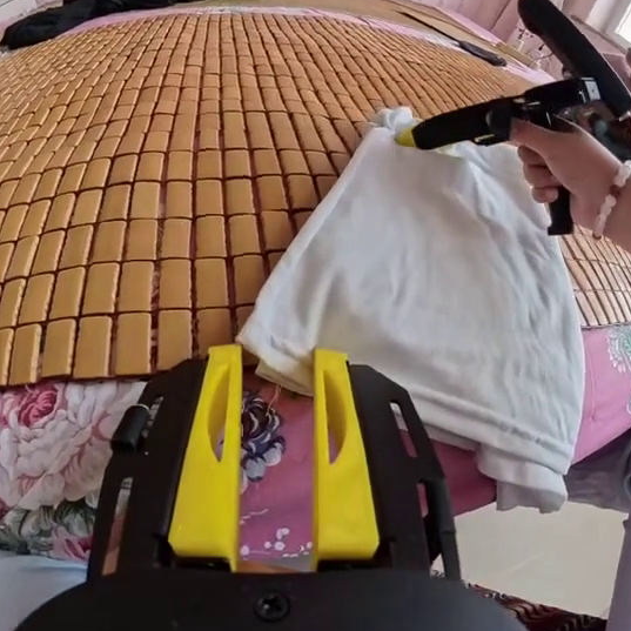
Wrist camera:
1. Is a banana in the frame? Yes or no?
No
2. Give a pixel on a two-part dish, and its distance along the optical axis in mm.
Not in view
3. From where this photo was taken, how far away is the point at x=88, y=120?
Approximately 302 millimetres
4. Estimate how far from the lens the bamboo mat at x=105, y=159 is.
Approximately 259 millimetres
